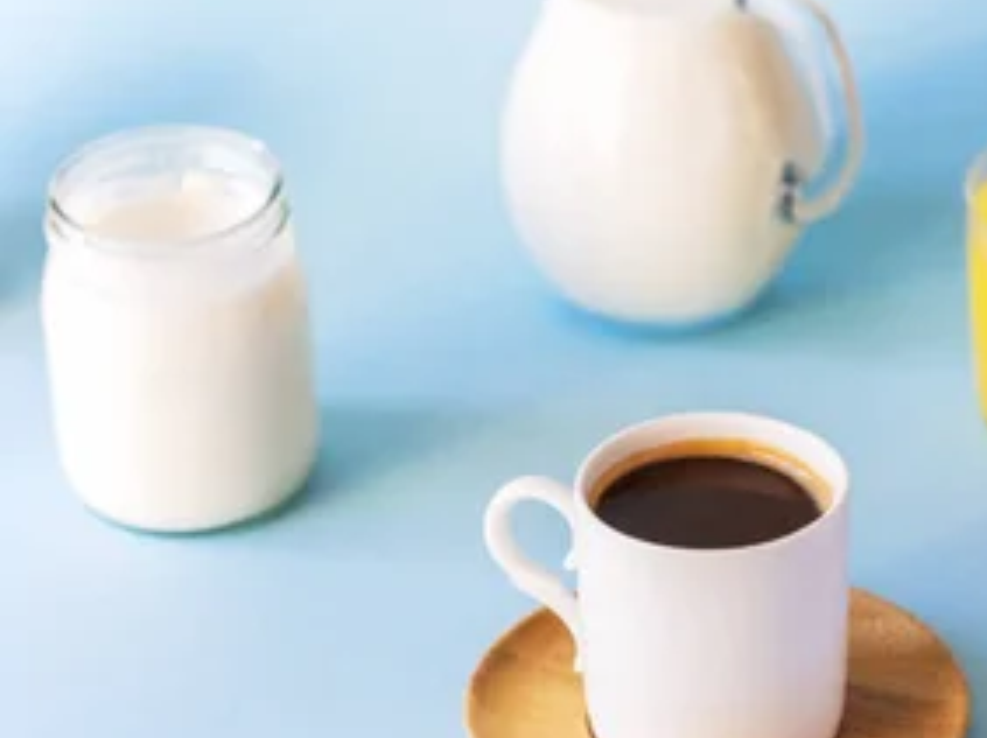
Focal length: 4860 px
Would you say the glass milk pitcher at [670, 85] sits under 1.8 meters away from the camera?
Yes
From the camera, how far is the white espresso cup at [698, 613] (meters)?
About 1.037 meters
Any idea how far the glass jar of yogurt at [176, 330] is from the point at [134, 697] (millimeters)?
About 93 millimeters
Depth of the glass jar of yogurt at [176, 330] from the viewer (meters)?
About 1.149 meters
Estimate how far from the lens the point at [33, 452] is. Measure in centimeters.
About 121.9 centimeters
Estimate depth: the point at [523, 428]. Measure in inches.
About 48.5 inches
